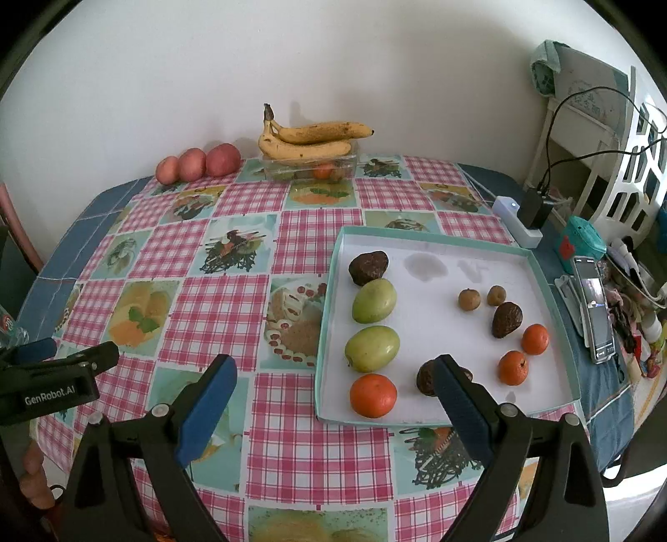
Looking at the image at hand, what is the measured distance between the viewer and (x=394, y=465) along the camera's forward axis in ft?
0.572

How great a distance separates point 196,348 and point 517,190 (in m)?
0.719

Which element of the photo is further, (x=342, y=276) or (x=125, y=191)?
(x=125, y=191)

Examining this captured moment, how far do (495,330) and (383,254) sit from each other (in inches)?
6.27

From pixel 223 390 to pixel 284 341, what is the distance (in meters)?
0.163

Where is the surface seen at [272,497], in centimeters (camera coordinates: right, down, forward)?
(-5.0, 17.5, 15.4)

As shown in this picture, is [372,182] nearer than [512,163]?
Yes

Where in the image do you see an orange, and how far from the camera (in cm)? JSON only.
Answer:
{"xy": [373, 395], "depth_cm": 18.7}

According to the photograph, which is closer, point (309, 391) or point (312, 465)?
point (312, 465)

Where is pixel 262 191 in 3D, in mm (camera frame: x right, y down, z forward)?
(-126, -170, 425)

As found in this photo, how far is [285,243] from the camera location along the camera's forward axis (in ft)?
1.130

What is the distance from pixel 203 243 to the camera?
34.9 centimetres

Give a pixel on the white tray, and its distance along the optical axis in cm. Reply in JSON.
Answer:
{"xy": [467, 250], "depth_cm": 31.8}

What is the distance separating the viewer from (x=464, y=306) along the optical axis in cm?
26.1

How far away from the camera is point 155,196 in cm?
45.3

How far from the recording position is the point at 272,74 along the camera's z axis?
0.396 metres

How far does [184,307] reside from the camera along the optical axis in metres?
0.277

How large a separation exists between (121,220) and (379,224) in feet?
1.753

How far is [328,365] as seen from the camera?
23.4cm
